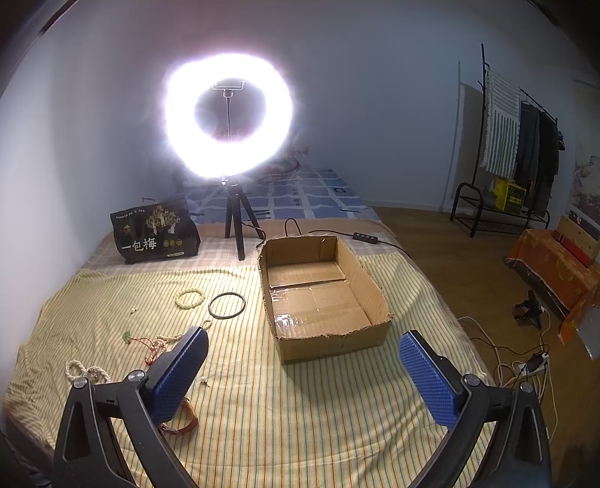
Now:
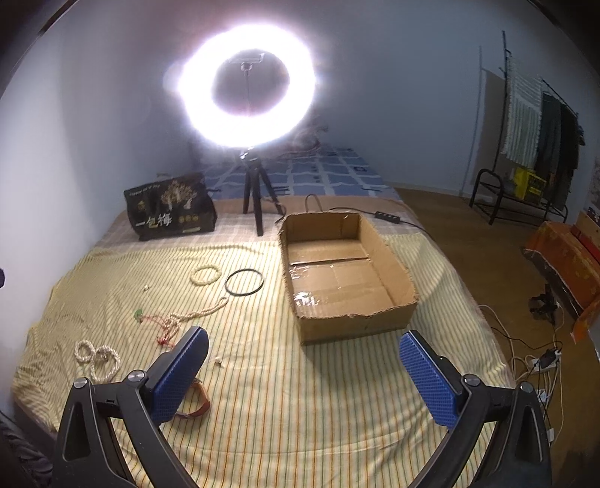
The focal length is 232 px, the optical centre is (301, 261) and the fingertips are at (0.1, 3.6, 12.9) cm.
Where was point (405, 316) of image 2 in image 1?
[380, 334]
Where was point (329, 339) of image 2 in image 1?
[308, 358]
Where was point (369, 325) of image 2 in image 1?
[345, 344]
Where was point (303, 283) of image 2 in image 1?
[283, 306]
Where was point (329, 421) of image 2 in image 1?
[311, 435]
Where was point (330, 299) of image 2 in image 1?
[308, 320]
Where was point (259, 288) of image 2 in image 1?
[241, 311]
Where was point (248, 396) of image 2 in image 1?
[233, 413]
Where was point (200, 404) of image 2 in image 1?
[188, 421]
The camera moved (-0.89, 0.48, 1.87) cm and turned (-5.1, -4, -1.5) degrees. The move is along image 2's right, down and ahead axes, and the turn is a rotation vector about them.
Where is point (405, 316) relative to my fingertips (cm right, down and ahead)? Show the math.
Match in image 1: (380, 334)
Lens distortion: too large to triangulate
Depth ≈ 28.1 cm
Right of the camera ≈ 13.8 cm
Down from the camera ≈ 7.4 cm
From the fingertips = (right, down, depth) - fingertips = (13.8, 7.4, 28.1) - (0.1, 3.6, 12.9) = (13.7, 3.8, 15.2) cm
Between the fingers? no
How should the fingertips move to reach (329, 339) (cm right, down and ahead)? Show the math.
Match in image 1: (308, 358)
Lens distortion: small
Corrected for the turn = (308, 358) rotated by (5.1, 4, 1.5) degrees = (322, 335)
Parallax in x = 322 - 329 = -7 px, too small to triangulate
Depth ≈ 29.1 cm
Right of the camera ≈ 3.7 cm
Down from the camera ≈ 10.3 cm
From the fingertips = (right, down, depth) - fingertips = (3.7, 10.3, 29.1) - (0.1, 3.6, 12.9) = (3.6, 6.7, 16.2) cm
Between the fingers? no
